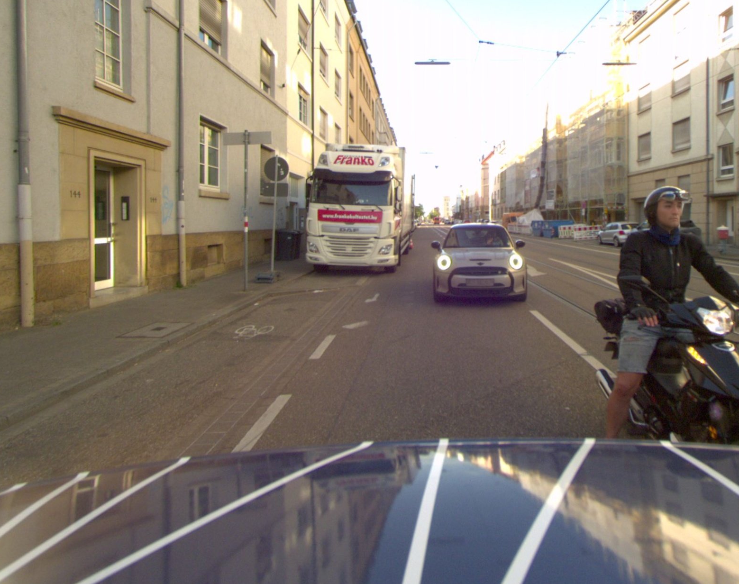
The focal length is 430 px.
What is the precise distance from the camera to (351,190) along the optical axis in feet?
37.9

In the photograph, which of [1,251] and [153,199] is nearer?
[1,251]

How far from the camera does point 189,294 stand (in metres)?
9.89

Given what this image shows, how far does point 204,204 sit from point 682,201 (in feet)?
80.7

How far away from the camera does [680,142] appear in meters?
21.3

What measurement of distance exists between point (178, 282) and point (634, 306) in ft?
30.6

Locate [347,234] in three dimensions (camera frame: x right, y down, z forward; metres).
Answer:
(-0.48, -1.57, 11.60)

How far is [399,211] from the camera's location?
38.7 ft

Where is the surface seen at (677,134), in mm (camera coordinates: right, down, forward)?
(18085, -9066, 21511)

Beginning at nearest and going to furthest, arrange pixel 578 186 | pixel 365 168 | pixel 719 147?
pixel 365 168, pixel 719 147, pixel 578 186

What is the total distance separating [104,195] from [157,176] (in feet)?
3.18

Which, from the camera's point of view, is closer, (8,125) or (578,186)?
(8,125)

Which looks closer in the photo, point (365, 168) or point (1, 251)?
point (1, 251)

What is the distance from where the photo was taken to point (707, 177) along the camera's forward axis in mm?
18966

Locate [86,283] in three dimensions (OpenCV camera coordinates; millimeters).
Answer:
(-4239, -222, 7613)

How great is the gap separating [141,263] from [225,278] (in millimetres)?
3298

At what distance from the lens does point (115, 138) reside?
25.2ft

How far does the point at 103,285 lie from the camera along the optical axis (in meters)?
9.24

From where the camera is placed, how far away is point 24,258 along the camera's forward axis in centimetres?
640

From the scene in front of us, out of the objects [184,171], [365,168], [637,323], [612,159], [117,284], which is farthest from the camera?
[612,159]

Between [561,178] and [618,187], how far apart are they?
957 cm

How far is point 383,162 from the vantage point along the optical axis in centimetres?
1154

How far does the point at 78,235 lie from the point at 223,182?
195 inches
